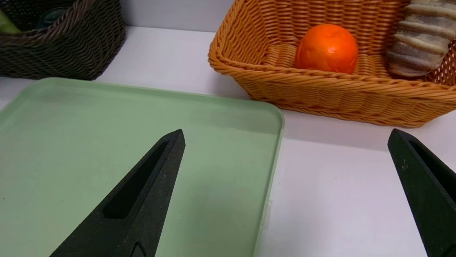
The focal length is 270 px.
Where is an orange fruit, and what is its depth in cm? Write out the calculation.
Pixel: (326, 52)
Edges: (298, 44), (358, 50)
Apparent size = √((358 - 298)² + (50 - 44)²) = 60 px
Real size ≈ 6.8 cm
Distance = focal length · real size / apparent size = 270 · 6.8 / 60 = 30.6 cm
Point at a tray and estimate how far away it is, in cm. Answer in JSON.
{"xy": [81, 127], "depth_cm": 34.7}
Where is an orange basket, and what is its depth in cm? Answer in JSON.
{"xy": [370, 96], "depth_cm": 27.3}
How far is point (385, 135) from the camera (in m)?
0.321
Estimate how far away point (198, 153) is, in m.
0.315
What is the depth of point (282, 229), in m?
0.261
